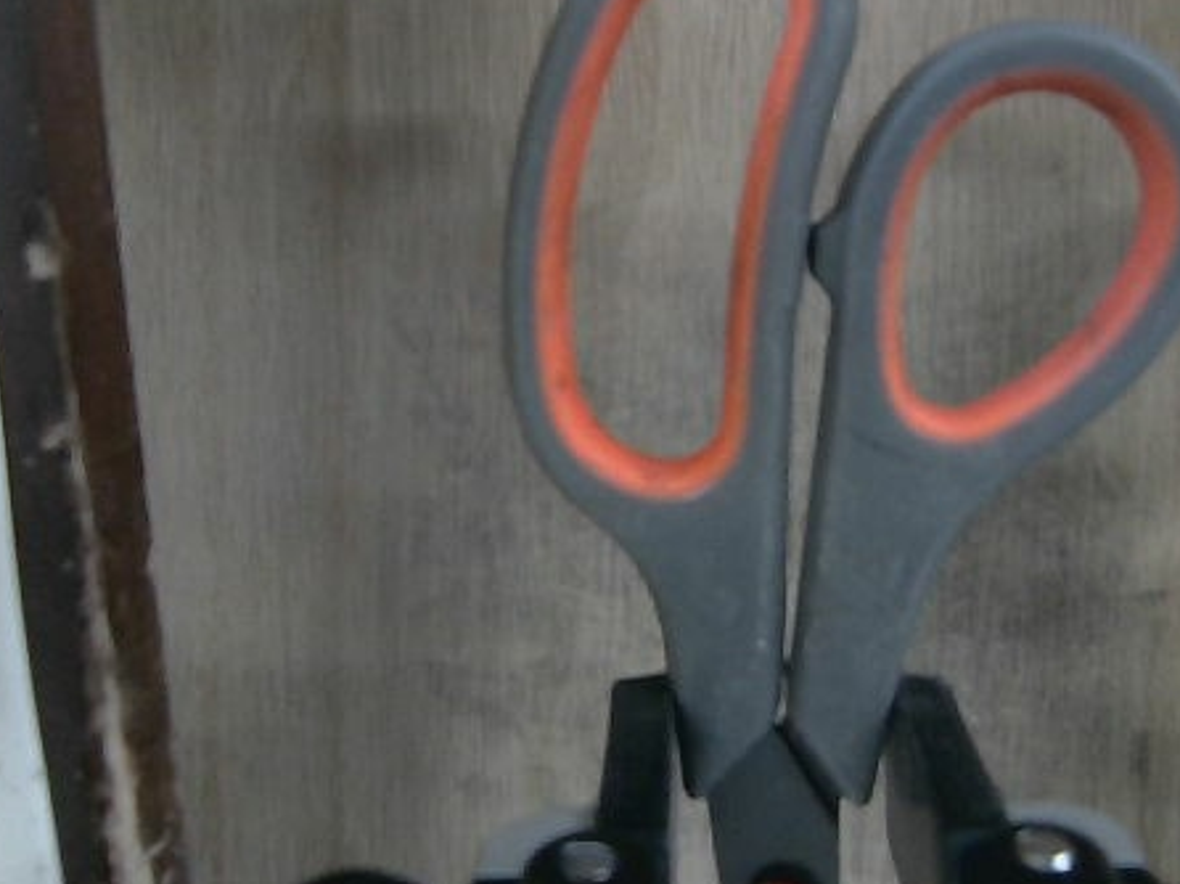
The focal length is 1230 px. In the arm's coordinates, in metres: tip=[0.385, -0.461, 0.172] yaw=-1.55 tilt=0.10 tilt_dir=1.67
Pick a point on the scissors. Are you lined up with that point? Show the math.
Scissors: pixel (779, 745)
Spot straight below the gripper: (779, 756)
Offset right in the image ≈ 0.001 m
Offset up in the image ≈ 0.010 m
Image right, in the arm's axes = (cos(yaw), sin(yaw)) = (cos(-1.55), sin(-1.55)) = (0.021, -1.000)
Image up, in the arm's axes = (-sin(yaw), cos(yaw)) = (1.000, 0.021)
Move = offset right · image right + offset up · image up = 0.001 · (0.021, -1.000) + 0.010 · (1.000, 0.021) = (0.010, -0.001) m
New position = tip + move = (0.385, -0.461) + (0.010, -0.001) = (0.395, -0.462) m
Distance to move = √(0.010² + (-0.001)²) = 0.010 m
Lined up (within 0.02 m)? 0.010 < 0.02, so yes
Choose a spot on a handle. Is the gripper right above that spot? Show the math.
Handle: pixel (702, 514)
Spot straight below the gripper: (779, 756)
Offset right in the image ≈ -0.007 m
Offset up in the image ≈ 0.038 m
Image right, in the arm's axes = (cos(yaw), sin(yaw)) = (cos(-1.55), sin(-1.55)) = (0.021, -1.000)
Image up, in the arm's axes = (-sin(yaw), cos(yaw)) = (1.000, 0.021)
Move = offset right · image right + offset up · image up = -0.007 · (0.021, -1.000) + 0.038 · (1.000, 0.021) = (0.038, 0.008) m
New position = tip + move = (0.385, -0.461) + (0.038, 0.008) = (0.423, -0.453) m
Distance to move = √(0.038² + 0.008²) = 0.039 m
Lined up (within 0.02 m)? 0.039 ≥ 0.02, so no
